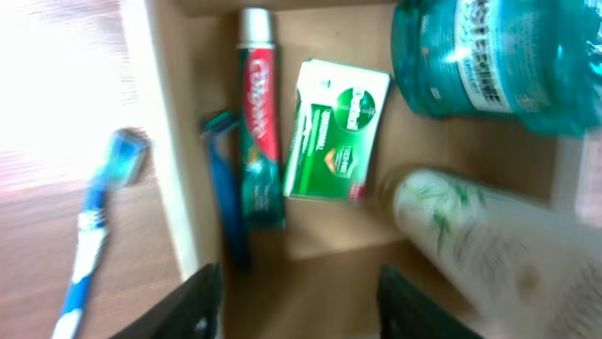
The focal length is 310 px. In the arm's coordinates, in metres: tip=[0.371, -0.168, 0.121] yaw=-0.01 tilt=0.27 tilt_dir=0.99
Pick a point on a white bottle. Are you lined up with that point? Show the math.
White bottle: pixel (514, 252)
Spot straight below the gripper: (275, 181)
Offset right in the image ≈ 0.094 m
Offset up in the image ≈ -0.008 m
Image right, in the arm's axes = (cos(yaw), sin(yaw)) = (cos(-0.01), sin(-0.01)) = (1.000, -0.010)
Image up, in the arm's axes = (-sin(yaw), cos(yaw)) = (0.010, 1.000)
Move = offset right × image right + offset up × image up = 0.094 × (1.000, -0.010) + (-0.008) × (0.010, 1.000) = (0.094, -0.009) m
New position = tip + move = (0.371, -0.168) + (0.094, -0.009) = (0.465, -0.177) m
Length of the move = √(0.094² + (-0.009)²) = 0.094 m
Lined up (within 0.02 m)? 0.094 ≥ 0.02, so no
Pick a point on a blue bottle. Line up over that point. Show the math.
Blue bottle: pixel (499, 57)
Spot straight below the gripper: (275, 181)
Offset right in the image ≈ 0.088 m
Offset up in the image ≈ 0.072 m
Image right, in the arm's axes = (cos(yaw), sin(yaw)) = (cos(-0.01), sin(-0.01)) = (1.000, -0.010)
Image up, in the arm's axes = (-sin(yaw), cos(yaw)) = (0.010, 1.000)
Move = offset right × image right + offset up × image up = 0.088 × (1.000, -0.010) + 0.072 × (0.010, 1.000) = (0.089, 0.071) m
New position = tip + move = (0.371, -0.168) + (0.089, 0.071) = (0.460, -0.097) m
Length of the move = √(0.089² + 0.071²) = 0.114 m
Lined up to begin with (within 0.02 m)? 0.114 ≥ 0.02, so no
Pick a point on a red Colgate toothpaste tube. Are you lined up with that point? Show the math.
Red Colgate toothpaste tube: pixel (260, 150)
Spot straight below the gripper: (275, 181)
Offset right in the image ≈ -0.009 m
Offset up in the image ≈ 0.022 m
Image right, in the arm's axes = (cos(yaw), sin(yaw)) = (cos(-0.01), sin(-0.01)) = (1.000, -0.010)
Image up, in the arm's axes = (-sin(yaw), cos(yaw)) = (0.010, 1.000)
Move = offset right × image right + offset up × image up = -0.009 × (1.000, -0.010) + 0.022 × (0.010, 1.000) = (-0.009, 0.022) m
New position = tip + move = (0.371, -0.168) + (-0.009, 0.022) = (0.362, -0.146) m
Length of the move = √((-0.009)² + 0.022²) = 0.024 m
Lined up (within 0.02 m)? 0.024 ≥ 0.02, so no
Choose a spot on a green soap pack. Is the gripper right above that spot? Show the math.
Green soap pack: pixel (341, 90)
Spot straight below the gripper: (275, 181)
Offset right in the image ≈ 0.041 m
Offset up in the image ≈ 0.059 m
Image right, in the arm's axes = (cos(yaw), sin(yaw)) = (cos(-0.01), sin(-0.01)) = (1.000, -0.010)
Image up, in the arm's axes = (-sin(yaw), cos(yaw)) = (0.010, 1.000)
Move = offset right × image right + offset up × image up = 0.041 × (1.000, -0.010) + 0.059 × (0.010, 1.000) = (0.042, 0.059) m
New position = tip + move = (0.371, -0.168) + (0.042, 0.059) = (0.413, -0.109) m
Length of the move = √(0.042² + 0.059²) = 0.072 m
Lined up (within 0.02 m)? 0.072 ≥ 0.02, so no
